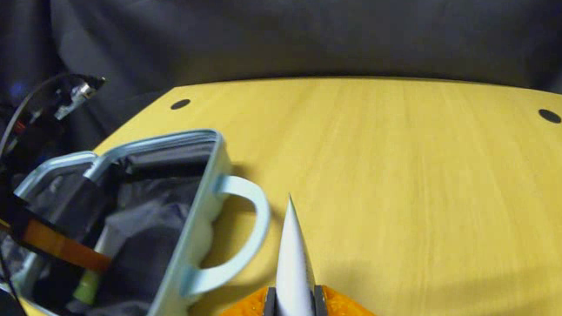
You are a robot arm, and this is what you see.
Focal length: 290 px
From where this photo was taken, how far away is pixel (485, 227)?
[A] 20.9 in [B] 4.7 in [C] 10.0 in [D] 44.0 in
[C]
Camera-wise, pixel (375, 124) or pixel (233, 24), which is closer?
[A] pixel (375, 124) [B] pixel (233, 24)
[A]
Does pixel (122, 239) fall at a range of less than 20 in from the camera?
[A] Yes [B] No
[A]
Need the closer of pixel (478, 289) and pixel (97, 63) to the camera.
[A] pixel (478, 289) [B] pixel (97, 63)
[A]
What is the distance between the camera and pixel (139, 169)?
[A] 35.7 in [B] 16.5 in [C] 24.3 in
[B]
How far is pixel (139, 169) located from pixel (478, 289)?
[A] 19.8 in [B] 6.6 in [C] 11.4 in
[A]
